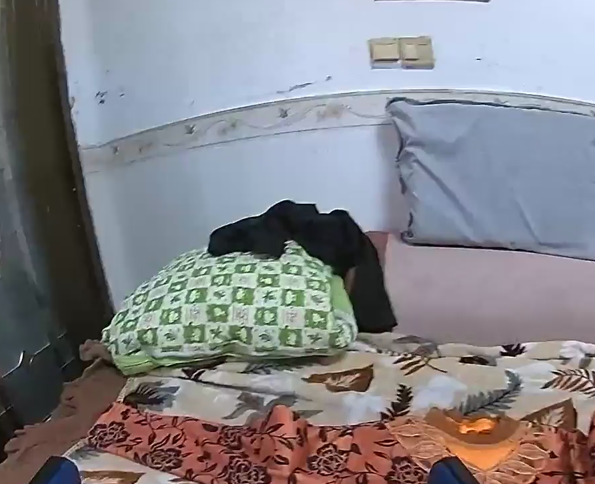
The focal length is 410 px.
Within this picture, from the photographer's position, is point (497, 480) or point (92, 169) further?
point (92, 169)

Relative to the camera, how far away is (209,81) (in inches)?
45.32

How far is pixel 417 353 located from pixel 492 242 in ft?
1.08

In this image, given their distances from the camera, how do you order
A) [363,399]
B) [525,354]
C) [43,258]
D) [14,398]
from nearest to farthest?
[363,399] → [525,354] → [14,398] → [43,258]

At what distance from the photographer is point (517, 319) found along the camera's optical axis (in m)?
0.79

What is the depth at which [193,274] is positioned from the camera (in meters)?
0.85

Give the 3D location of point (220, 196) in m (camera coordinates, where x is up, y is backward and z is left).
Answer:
(0.141, -1.226, 0.228)

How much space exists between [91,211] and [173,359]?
74.1 centimetres

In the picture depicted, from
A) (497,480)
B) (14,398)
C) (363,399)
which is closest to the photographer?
(497,480)

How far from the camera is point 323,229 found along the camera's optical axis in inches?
36.41

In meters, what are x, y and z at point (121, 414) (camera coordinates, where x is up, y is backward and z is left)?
(-0.305, -0.647, 0.320)

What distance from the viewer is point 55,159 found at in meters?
1.13

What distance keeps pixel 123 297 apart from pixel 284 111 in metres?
0.85

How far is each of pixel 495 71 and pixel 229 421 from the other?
106.6 cm

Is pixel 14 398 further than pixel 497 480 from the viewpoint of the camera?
Yes

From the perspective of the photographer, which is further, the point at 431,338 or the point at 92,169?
the point at 92,169

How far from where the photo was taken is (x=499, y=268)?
0.85m

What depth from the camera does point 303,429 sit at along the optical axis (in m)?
0.55

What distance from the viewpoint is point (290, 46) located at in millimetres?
1075

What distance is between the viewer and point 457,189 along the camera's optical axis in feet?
3.02

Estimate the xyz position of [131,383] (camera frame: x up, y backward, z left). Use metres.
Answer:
(-0.282, -0.757, 0.342)

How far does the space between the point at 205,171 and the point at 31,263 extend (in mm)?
588

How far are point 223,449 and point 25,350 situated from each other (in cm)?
80.2
